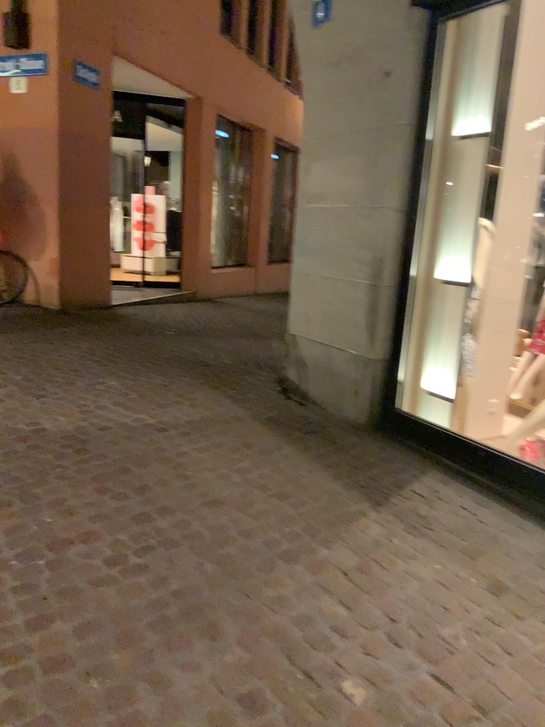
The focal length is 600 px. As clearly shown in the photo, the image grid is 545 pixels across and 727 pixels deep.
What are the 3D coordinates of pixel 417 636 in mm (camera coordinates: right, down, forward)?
(473, 909, 1955)

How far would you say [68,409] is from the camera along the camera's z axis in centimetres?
363

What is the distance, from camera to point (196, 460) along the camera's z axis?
313 cm

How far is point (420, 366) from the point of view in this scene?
3797 mm

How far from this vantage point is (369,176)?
3506 millimetres

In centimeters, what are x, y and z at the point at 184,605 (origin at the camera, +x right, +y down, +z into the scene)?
(-29, 83, 200)

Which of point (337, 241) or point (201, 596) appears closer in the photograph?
point (201, 596)

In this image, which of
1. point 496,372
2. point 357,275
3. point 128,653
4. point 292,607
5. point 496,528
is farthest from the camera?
point 496,372

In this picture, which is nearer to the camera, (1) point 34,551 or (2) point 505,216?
(1) point 34,551

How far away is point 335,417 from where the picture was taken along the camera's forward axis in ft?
12.8

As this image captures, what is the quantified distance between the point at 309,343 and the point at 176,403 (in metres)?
0.98

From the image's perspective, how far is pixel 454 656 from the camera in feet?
6.18

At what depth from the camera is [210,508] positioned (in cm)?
266

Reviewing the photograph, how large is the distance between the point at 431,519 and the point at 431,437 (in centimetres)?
75

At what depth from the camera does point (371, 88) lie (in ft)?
11.3

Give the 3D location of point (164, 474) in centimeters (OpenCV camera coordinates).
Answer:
(-52, 58, 294)

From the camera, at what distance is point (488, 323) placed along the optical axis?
13.7 ft

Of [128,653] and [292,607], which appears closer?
[128,653]

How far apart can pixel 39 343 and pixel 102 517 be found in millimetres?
2760

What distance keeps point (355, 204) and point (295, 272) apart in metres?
0.66

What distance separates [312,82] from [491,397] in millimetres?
2466

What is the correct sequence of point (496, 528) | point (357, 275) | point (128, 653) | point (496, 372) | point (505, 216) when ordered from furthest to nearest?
point (496, 372), point (505, 216), point (357, 275), point (496, 528), point (128, 653)

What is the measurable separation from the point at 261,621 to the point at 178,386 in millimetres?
2423
